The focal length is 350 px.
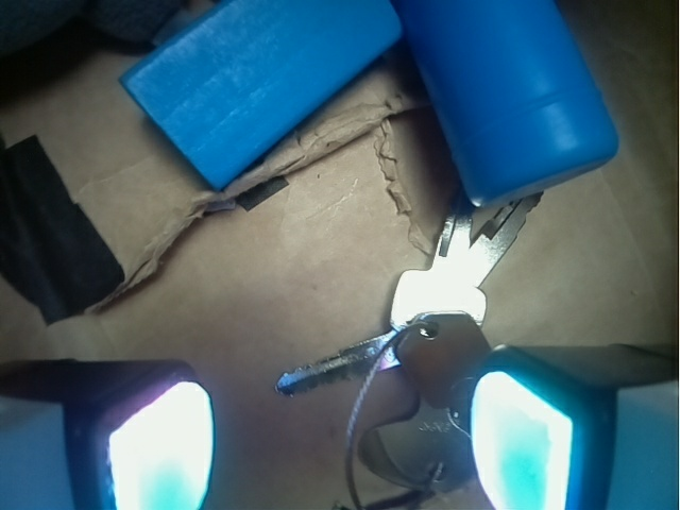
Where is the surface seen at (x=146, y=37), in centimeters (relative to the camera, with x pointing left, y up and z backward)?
(4.5, 5.6, -8.3)

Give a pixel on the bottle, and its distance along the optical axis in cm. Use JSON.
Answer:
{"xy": [510, 85], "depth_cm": 6.6}

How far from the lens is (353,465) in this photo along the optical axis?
0.100m

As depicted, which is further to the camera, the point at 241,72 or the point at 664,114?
the point at 664,114

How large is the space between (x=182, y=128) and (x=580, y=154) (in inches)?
3.11

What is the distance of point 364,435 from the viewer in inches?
3.95

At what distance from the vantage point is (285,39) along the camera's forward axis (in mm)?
74

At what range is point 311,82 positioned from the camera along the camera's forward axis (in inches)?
3.03

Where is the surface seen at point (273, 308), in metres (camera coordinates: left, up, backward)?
(0.014, -0.013, -0.097)

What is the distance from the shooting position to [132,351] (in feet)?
0.304

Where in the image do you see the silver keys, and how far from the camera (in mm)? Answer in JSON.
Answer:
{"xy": [442, 318], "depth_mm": 96}

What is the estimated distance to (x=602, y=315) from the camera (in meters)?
0.105

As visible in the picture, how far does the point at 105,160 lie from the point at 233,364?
0.064 metres

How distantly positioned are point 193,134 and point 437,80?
0.055 metres

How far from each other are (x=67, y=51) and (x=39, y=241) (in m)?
0.051

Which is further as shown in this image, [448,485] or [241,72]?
[448,485]

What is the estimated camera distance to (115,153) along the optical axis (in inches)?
3.46

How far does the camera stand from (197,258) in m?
0.094
